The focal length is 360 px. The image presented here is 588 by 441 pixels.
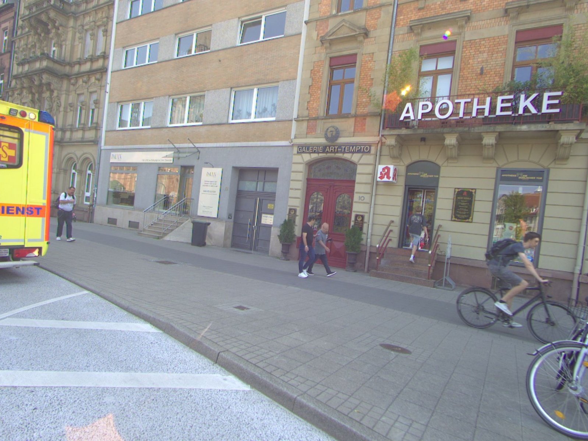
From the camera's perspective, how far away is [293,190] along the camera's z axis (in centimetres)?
1440

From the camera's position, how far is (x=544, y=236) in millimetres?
10413

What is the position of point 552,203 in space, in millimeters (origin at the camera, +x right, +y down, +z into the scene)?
(7227, -451, 10360)

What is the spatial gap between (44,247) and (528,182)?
12014mm

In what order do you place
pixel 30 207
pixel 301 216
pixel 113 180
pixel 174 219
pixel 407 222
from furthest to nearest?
pixel 113 180
pixel 174 219
pixel 301 216
pixel 407 222
pixel 30 207

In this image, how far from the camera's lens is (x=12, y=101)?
2807 centimetres

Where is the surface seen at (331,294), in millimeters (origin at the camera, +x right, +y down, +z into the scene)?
(818, 1546, 7905)

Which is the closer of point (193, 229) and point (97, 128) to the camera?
point (193, 229)

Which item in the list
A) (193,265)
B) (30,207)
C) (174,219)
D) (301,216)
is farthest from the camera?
(174,219)

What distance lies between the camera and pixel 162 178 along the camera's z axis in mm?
19292

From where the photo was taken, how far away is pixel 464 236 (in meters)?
11.4

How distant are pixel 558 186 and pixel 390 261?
196 inches

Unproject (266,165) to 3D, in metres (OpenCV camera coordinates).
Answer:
(-1.19, -2.24, 15.43)

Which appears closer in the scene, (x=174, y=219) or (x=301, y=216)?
(x=301, y=216)

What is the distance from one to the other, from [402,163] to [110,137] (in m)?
17.2

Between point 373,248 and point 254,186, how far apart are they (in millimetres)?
6283

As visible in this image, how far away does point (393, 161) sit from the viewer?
41.4ft

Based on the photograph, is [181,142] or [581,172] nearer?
[581,172]

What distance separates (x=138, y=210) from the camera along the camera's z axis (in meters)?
19.4

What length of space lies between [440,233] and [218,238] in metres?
9.36

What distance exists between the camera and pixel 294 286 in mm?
8360

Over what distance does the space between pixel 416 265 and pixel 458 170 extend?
3.20m

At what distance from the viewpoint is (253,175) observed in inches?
647
